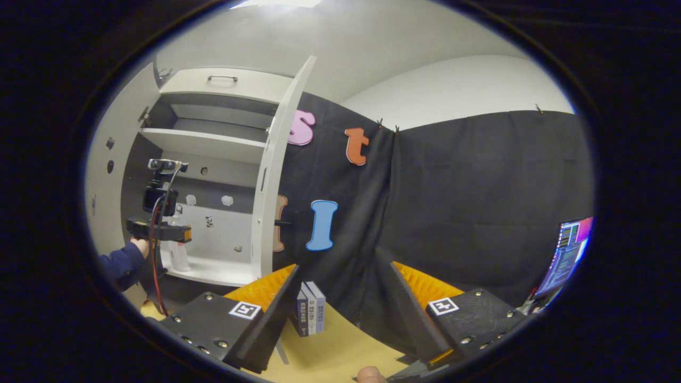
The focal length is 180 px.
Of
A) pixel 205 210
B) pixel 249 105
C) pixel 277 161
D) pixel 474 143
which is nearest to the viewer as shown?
pixel 277 161

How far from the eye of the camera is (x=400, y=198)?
3.241ft

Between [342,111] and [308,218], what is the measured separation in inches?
30.16

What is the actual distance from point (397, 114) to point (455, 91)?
0.583m

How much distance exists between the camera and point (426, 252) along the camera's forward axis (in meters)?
0.792

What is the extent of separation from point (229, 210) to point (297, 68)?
1.749 meters

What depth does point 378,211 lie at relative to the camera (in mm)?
1045

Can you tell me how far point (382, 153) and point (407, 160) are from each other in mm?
171

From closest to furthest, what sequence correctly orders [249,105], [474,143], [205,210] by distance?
[249,105] < [205,210] < [474,143]

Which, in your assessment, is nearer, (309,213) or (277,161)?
(277,161)

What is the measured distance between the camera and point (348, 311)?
1008mm

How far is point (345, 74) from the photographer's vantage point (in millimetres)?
1476

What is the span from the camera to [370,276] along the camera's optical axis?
3.471 ft

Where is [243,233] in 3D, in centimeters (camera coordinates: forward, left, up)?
(64.8, 42.8, -18.7)

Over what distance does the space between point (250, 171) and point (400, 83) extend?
169.4cm

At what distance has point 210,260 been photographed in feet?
1.689

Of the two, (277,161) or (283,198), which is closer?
(277,161)

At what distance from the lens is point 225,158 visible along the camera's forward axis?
1.841 ft

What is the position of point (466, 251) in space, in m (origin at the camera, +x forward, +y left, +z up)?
(0.633, -0.613, -0.311)

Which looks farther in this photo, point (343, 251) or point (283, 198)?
point (343, 251)

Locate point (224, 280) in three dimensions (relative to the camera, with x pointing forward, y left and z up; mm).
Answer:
(370, 355, -290)

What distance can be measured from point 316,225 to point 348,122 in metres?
0.729

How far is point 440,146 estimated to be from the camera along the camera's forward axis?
0.866 m
